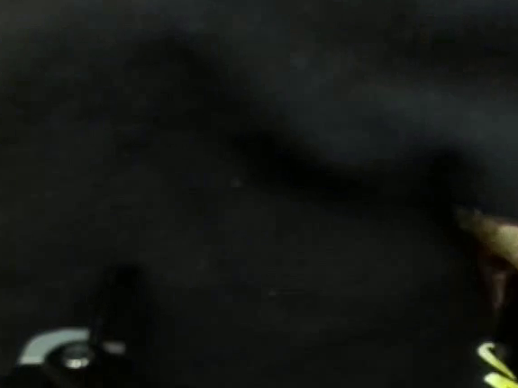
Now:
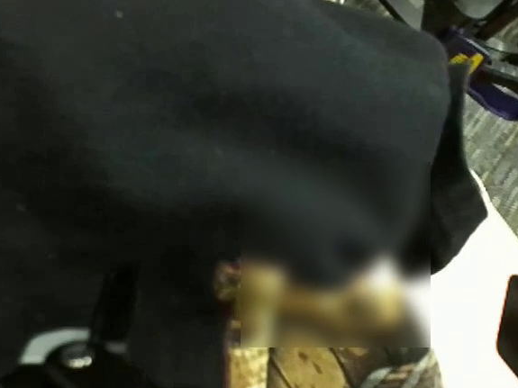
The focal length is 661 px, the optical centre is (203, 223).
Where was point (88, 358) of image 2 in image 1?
on the gripper
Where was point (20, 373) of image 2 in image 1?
on the gripper
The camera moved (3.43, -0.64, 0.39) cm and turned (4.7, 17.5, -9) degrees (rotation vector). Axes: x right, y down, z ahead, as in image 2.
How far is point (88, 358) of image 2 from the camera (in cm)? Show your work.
Same point in image 1: it moves with the camera, so can't triangulate
Depth by eye ≈ 11.3 cm
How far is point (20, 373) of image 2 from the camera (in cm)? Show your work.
Same point in image 1: it moves with the camera, so can't triangulate
Depth by eye ≈ 11.5 cm
